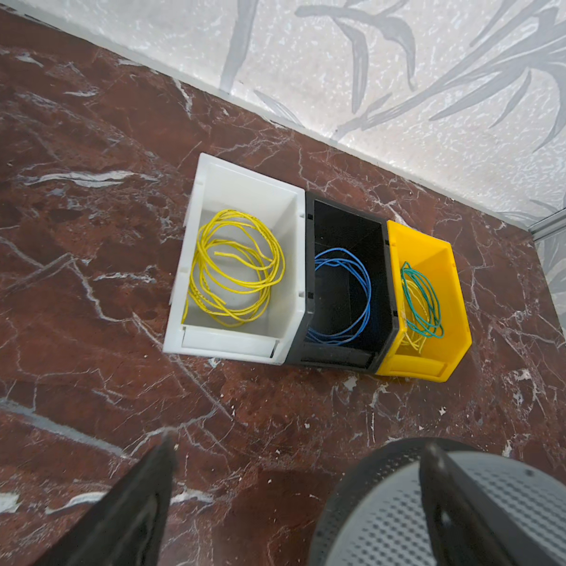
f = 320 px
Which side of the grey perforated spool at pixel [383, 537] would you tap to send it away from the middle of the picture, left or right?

left

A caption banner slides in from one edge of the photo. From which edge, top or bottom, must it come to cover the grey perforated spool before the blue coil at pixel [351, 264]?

bottom

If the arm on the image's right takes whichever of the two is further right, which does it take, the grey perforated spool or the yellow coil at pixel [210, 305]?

the grey perforated spool

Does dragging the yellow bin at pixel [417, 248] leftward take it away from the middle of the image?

no

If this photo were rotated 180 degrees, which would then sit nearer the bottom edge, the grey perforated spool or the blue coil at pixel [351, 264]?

the blue coil

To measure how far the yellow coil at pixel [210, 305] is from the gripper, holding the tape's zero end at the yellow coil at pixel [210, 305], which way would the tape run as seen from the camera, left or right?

right

